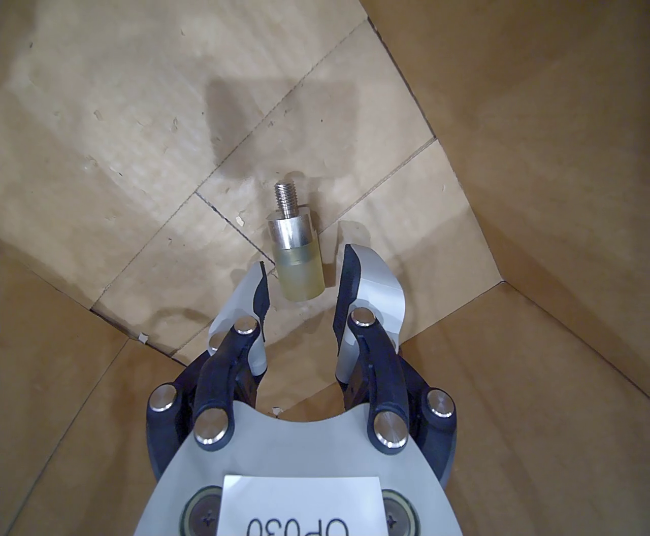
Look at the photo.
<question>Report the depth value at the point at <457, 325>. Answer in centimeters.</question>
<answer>16.9</answer>
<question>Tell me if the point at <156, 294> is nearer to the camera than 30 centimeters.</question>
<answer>yes</answer>
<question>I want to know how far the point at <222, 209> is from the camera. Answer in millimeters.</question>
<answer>128</answer>
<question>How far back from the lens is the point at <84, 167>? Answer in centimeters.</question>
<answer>11.4</answer>
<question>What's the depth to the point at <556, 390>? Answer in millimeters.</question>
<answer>113</answer>
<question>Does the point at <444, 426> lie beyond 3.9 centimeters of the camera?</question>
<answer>yes</answer>
